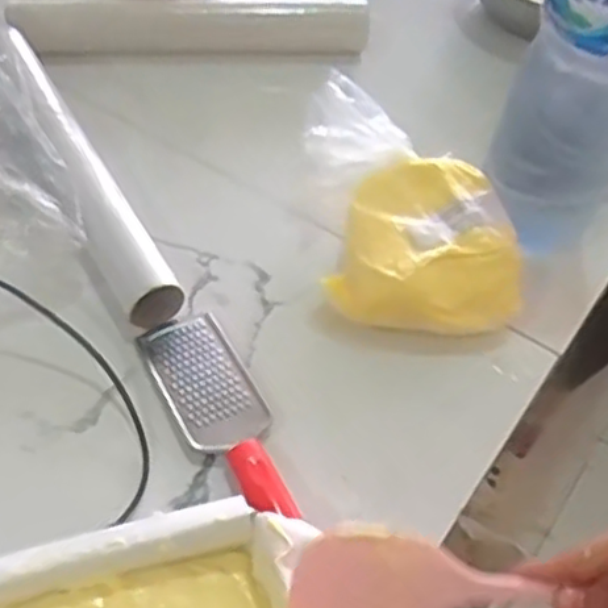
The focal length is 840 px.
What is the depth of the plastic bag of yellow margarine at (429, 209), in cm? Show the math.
Opposite edges: (356, 83), (357, 323)
Physical size: about 16.6 cm
Apparent size = sqrt((357 - 356)^2 + (323 - 83)^2) = 240 px
Depth = focal length * physical size / apparent size = 840 * 16.6 / 240 = 58.1 cm
